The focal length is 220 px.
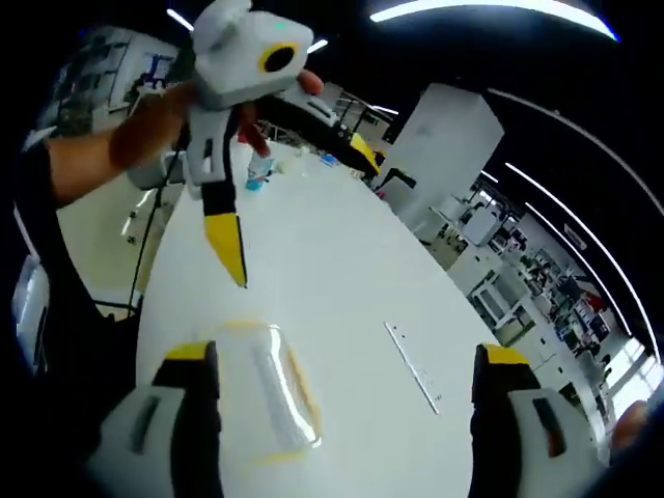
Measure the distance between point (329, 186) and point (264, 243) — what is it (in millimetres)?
782

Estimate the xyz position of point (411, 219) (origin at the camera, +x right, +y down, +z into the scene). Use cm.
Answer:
(99.1, -48.2, 307.0)

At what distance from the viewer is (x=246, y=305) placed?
407 millimetres

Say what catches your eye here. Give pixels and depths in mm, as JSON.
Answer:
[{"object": "strip", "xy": [413, 365], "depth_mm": 473}, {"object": "bottle", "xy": [256, 171], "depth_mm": 737}, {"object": "table", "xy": [342, 270], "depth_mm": 660}, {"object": "box", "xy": [265, 399], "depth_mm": 276}]

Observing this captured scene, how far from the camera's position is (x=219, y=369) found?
27.7cm

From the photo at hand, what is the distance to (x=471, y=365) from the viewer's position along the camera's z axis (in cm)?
55.8

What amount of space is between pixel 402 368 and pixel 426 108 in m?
3.645

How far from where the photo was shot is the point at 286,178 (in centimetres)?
105.6

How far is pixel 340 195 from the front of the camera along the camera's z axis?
3.991 feet

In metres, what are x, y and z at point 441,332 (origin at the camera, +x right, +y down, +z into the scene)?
(0.321, 0.263, 0.633)

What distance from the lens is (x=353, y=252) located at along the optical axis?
770 millimetres

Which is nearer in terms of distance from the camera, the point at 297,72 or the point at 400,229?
the point at 297,72

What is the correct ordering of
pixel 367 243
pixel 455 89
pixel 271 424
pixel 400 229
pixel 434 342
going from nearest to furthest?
pixel 271 424, pixel 434 342, pixel 367 243, pixel 400 229, pixel 455 89

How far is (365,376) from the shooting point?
1.311ft

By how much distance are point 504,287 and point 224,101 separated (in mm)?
2455

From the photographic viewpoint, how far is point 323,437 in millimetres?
261

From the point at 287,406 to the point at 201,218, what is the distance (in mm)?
530

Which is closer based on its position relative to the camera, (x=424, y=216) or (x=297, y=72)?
(x=297, y=72)
